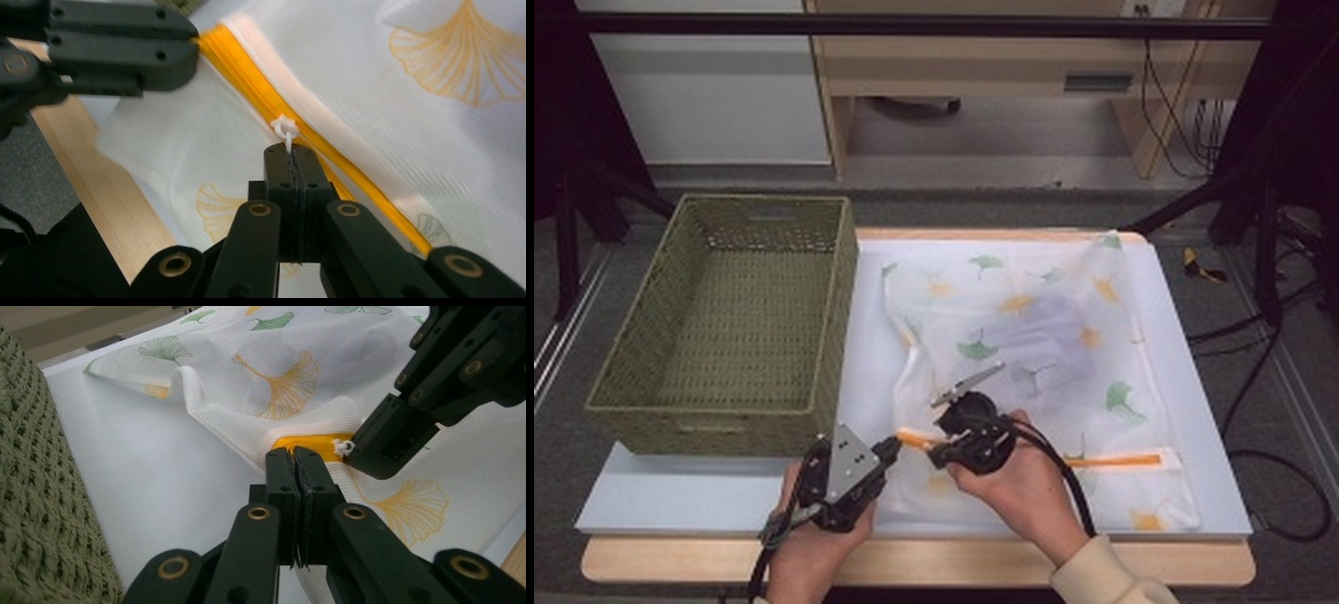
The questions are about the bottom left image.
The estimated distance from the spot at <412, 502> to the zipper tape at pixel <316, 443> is eight centimetres.
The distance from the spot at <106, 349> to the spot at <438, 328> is forty-one centimetres.
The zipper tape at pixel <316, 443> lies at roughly fourteen centimetres from the camera.
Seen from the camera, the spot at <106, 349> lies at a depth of thirty-eight centimetres.
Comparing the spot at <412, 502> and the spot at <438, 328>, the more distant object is the spot at <412, 502>.
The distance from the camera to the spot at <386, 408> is thirteen centimetres.
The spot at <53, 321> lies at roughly one hundred seven centimetres from the camera.
